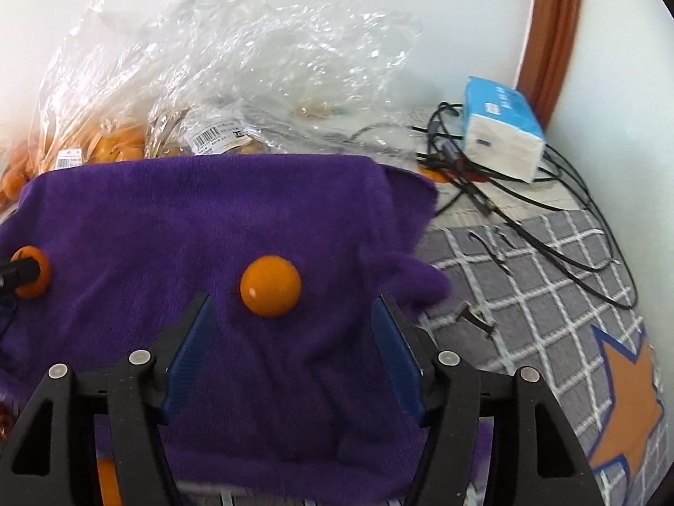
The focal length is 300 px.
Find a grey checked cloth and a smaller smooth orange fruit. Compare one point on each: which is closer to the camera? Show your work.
Grey checked cloth: pixel (540, 264), depth ≈ 18.2 cm
Smaller smooth orange fruit: pixel (270, 286), depth ≈ 15.4 cm
Comparison: 15.4 < 18.2
Answer: smaller smooth orange fruit
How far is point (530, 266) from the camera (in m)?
0.181
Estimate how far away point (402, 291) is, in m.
0.136
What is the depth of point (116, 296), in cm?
17.3
